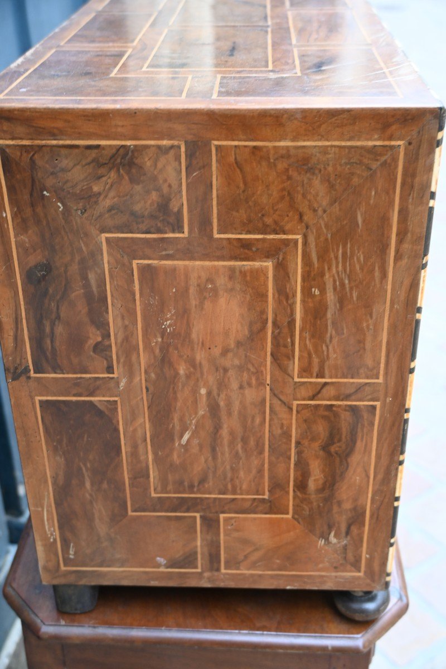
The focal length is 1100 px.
how wide the rectangular inlaid panel @ (x=207, y=375) is (centimeters)? Say it as you would aloud.
eleven centimetres
The dark turned bun foot @ (x=362, y=603) or the rectangular inlaid panel @ (x=207, y=375) bigger?
the rectangular inlaid panel
How much is the distance from the rectangular inlaid panel @ (x=207, y=375) to the dark turned bun foot @ (x=362, y=603) (centimeters)? Say it as you would aloud.
twenty-nine centimetres
